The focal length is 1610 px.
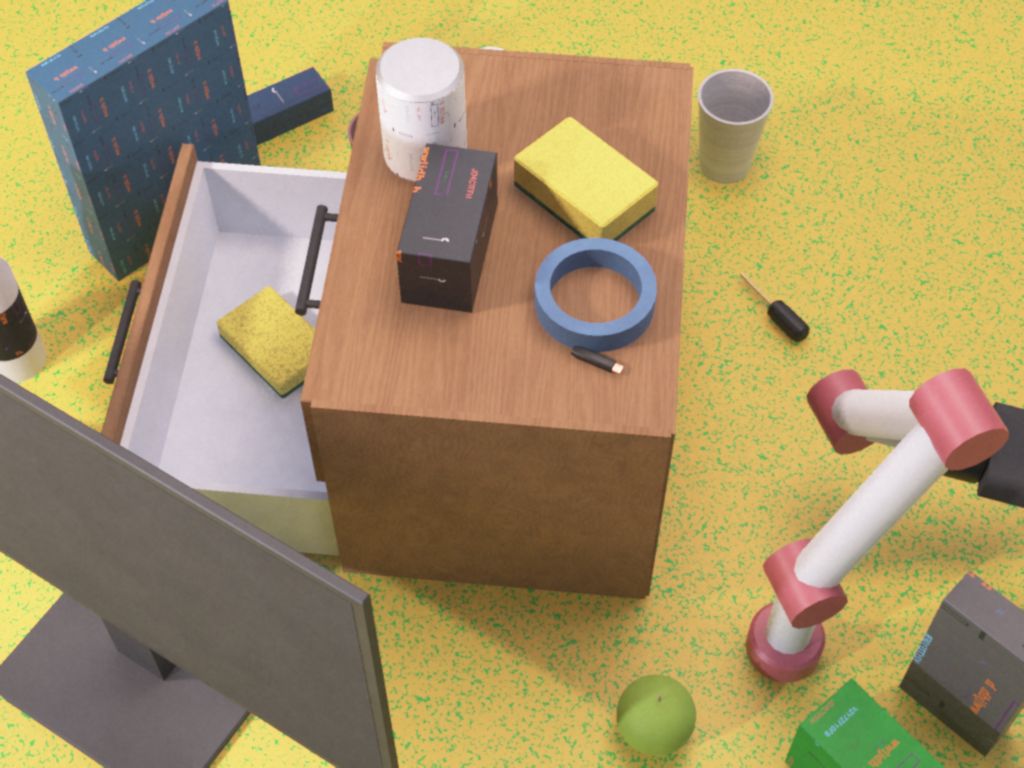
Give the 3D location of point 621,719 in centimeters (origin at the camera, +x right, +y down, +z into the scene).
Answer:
(9.6, 29.3, 140.4)

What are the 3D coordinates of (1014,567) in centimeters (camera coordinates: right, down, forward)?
(47.9, 17.5, 153.5)

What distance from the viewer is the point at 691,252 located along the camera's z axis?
1.745 metres

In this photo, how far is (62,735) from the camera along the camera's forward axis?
143.3 centimetres

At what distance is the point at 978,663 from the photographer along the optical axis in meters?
1.338

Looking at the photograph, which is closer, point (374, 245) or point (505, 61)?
point (374, 245)

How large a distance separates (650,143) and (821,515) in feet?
1.331

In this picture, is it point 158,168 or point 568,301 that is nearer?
point 568,301

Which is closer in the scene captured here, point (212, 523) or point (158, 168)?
point (212, 523)

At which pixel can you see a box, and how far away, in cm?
[448,228], 130.2 cm

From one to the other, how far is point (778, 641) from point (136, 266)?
0.788 m

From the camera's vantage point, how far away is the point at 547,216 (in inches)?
55.01

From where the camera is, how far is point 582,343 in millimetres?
1310

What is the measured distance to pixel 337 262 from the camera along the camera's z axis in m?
1.382

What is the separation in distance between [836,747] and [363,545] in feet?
1.501

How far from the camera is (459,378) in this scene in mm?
1304

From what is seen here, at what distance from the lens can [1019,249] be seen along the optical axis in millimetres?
1747

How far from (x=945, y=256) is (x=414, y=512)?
690 mm
